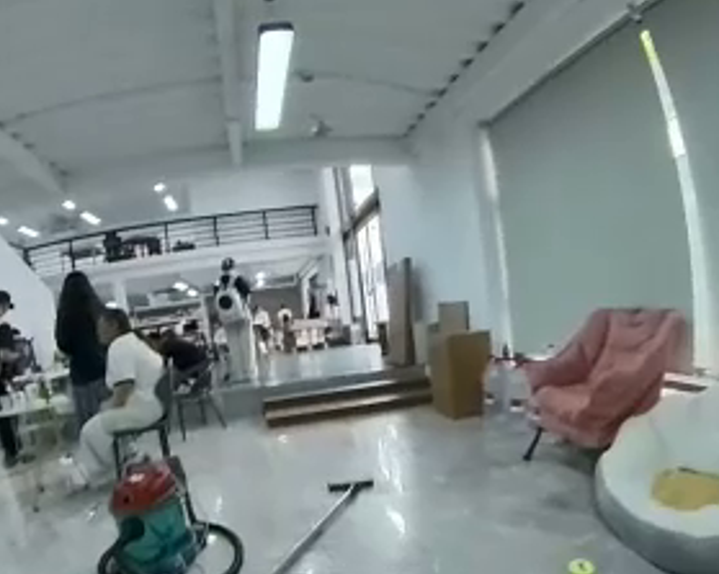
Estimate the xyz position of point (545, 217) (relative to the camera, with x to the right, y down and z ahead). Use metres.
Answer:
(1.396, -0.560, 2.913)

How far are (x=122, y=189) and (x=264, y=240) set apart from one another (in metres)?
2.11

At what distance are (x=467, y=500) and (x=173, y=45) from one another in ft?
10.48

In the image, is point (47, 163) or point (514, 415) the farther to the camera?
point (47, 163)

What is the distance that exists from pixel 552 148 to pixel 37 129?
3967mm

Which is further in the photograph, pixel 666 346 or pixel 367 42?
pixel 367 42

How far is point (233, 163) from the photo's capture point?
388.0 cm

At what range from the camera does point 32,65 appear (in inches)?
75.90

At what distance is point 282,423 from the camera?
3.36 meters

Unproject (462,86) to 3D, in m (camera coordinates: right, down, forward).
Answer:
(0.876, -1.712, 3.251)

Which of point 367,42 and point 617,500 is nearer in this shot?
point 617,500

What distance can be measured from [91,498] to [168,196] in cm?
402.9

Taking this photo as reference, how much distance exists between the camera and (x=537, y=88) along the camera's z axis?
9.273 feet

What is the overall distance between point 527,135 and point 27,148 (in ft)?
13.60

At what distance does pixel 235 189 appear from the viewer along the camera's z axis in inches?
208.57

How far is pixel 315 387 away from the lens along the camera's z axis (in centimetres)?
398.0

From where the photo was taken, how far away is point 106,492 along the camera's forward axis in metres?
1.95

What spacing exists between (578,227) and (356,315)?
3679mm

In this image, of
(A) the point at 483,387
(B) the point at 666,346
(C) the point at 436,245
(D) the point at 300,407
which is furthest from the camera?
(C) the point at 436,245

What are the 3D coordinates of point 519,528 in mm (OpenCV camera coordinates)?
(709, 978, 1384)

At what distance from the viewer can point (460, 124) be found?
357.3cm

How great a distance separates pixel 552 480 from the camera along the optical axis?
70.89 inches

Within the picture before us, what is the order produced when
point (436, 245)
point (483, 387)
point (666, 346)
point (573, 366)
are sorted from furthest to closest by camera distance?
point (436, 245) → point (483, 387) → point (573, 366) → point (666, 346)
